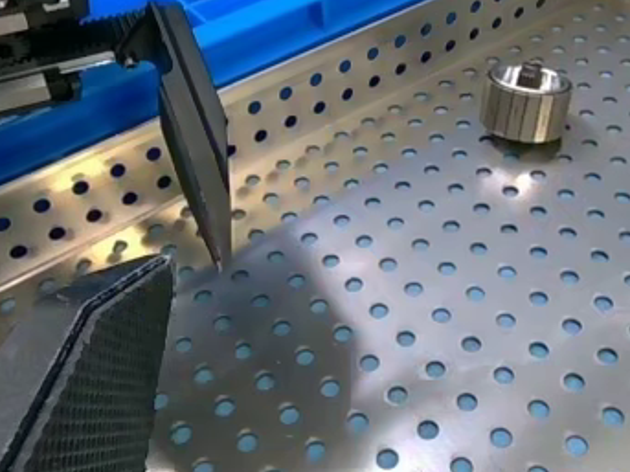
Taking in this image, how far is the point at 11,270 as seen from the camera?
27.8 cm

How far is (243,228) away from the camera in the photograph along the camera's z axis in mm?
288

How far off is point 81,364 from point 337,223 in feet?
0.707

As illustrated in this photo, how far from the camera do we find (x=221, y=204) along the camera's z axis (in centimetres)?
21.5

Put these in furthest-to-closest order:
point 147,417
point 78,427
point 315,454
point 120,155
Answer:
point 120,155
point 315,454
point 147,417
point 78,427

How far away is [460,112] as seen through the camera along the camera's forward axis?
12.73 inches

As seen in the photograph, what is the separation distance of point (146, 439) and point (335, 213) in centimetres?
20.0

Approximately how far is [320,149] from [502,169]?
0.078 metres

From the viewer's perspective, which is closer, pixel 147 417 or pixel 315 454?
pixel 147 417

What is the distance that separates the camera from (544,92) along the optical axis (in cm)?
28.1

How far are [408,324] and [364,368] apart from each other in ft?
0.072

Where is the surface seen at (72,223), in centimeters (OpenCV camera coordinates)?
(-9.3, -0.5, 28.1)

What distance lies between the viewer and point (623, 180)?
0.283m

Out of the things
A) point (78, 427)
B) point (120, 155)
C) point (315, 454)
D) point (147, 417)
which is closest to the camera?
point (78, 427)

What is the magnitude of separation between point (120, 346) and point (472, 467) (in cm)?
15.3

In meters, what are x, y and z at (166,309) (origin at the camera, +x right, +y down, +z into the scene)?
(-0.021, 0.010, 0.101)

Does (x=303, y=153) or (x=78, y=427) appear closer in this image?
(x=78, y=427)

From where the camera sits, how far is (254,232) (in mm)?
287

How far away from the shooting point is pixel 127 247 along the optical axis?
0.944 feet

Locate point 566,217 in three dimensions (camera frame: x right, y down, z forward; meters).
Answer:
(0.096, -0.007, 0.273)

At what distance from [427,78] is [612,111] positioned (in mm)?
86

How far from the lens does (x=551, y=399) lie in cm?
22.2

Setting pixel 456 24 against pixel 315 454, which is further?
pixel 456 24
